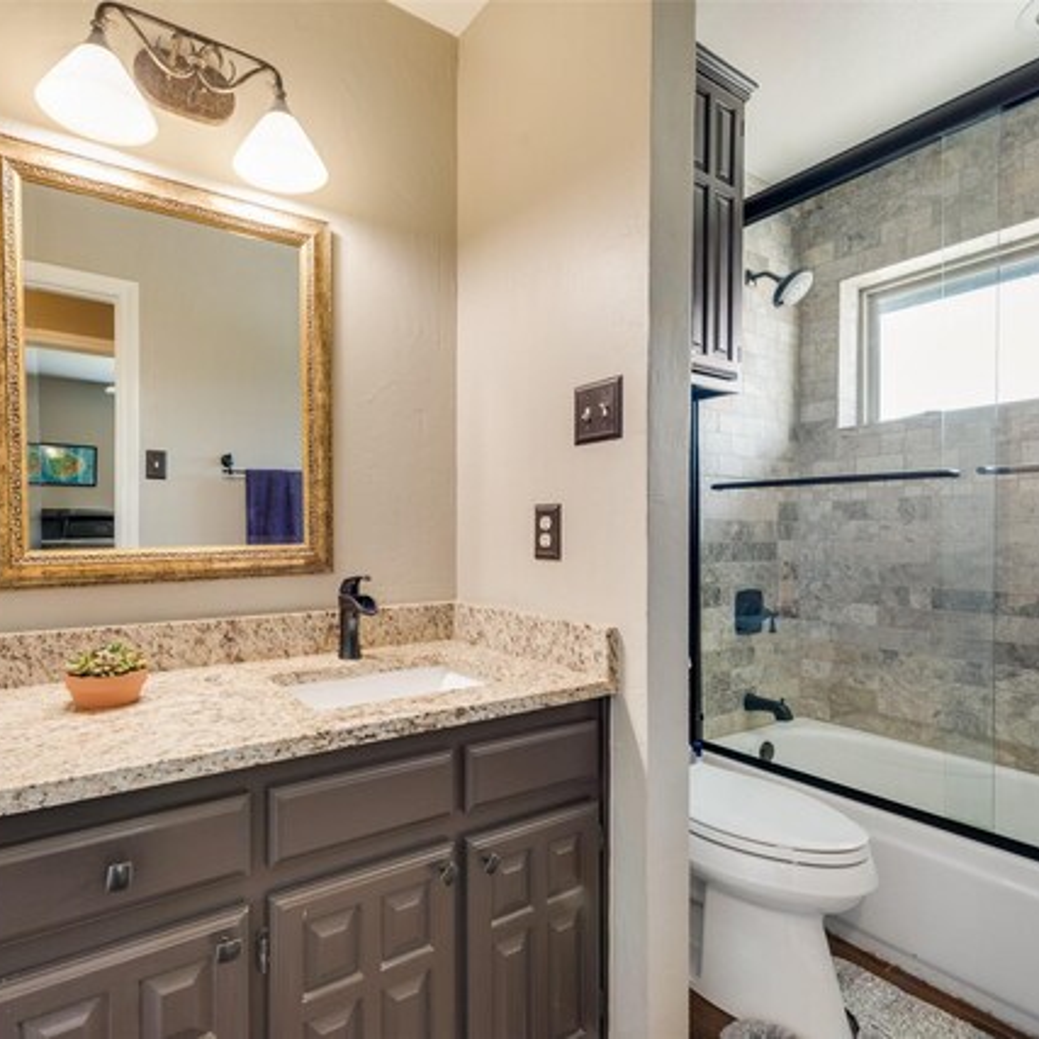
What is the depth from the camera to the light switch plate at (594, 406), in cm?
130.3
